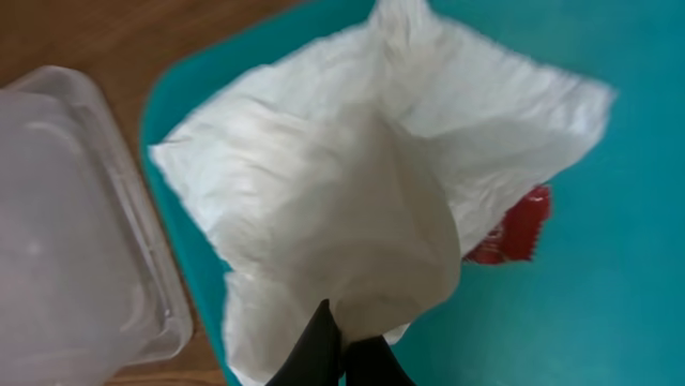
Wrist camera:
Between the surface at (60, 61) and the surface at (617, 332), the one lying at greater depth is the surface at (60, 61).
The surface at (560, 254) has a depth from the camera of 15 centimetres.
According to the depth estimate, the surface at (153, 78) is 20 centimetres from the camera.
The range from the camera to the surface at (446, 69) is 14 centimetres.
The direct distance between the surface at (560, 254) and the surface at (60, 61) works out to 30 centimetres.
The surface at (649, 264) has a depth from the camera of 15 centimetres.
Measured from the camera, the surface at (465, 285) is 17 centimetres away.
